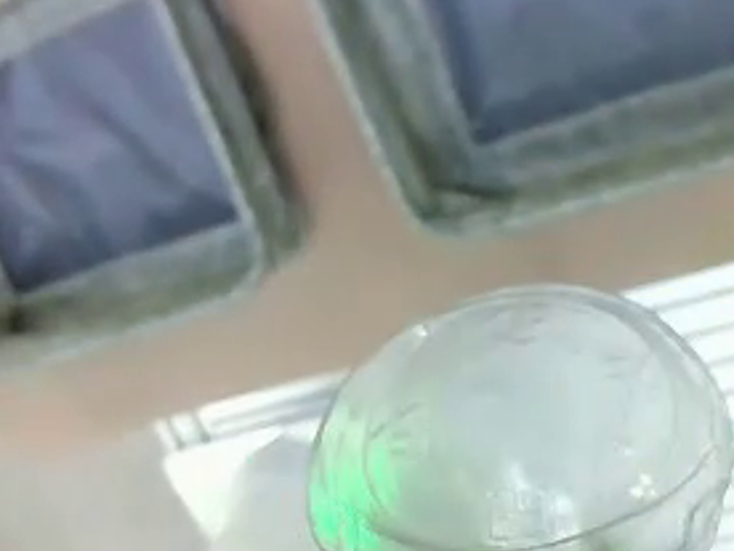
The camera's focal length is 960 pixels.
Given 40 cm, is point [301, 184] nearer the camera than that? Return a boolean.

false

Measure the straight-line distance from point [655, 131] to point [519, 110]. Roughly is fine. Reply in plain English.

Around 8 cm, point to point.

Next, the distance between point [301, 184] and point [384, 232]. Roughly is fine. Reply in plain English.

It's about 6 cm.

Estimate how far from the lens point [384, 232] is. Roughly is fine. Reply in plain English.

Its depth is about 63 cm.

Is point [3, 419] set back farther from the camera than point [121, 41]? Return a boolean.

true

Could you work out the distance between point [121, 41] and point [3, 419]? Roughly is fine. Reply in plain English.

Somewhere around 34 cm.

From the camera, how far is point [519, 110]? Roughly is fine. Reply in plain English.

57 cm.

Find the distance between point [293, 107] and the camera. Roughly is fine. Reply in plain English.

It's 61 cm away.

